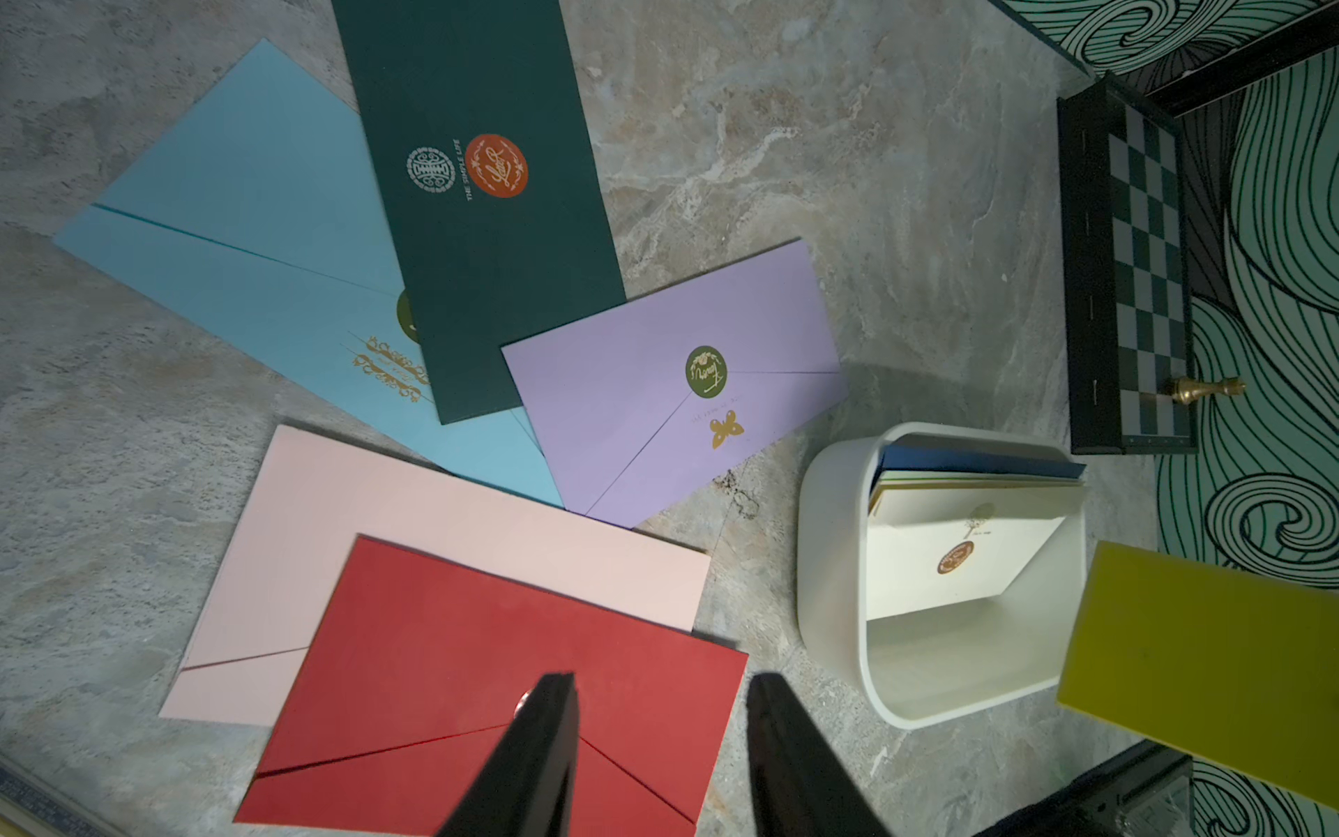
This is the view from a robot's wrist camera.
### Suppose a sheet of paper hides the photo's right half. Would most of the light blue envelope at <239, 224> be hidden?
No.

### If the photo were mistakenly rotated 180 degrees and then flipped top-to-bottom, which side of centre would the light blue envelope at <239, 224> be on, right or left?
Right.

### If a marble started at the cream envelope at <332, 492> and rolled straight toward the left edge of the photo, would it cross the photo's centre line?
No.

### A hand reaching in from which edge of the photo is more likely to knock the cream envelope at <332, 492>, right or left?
Left.

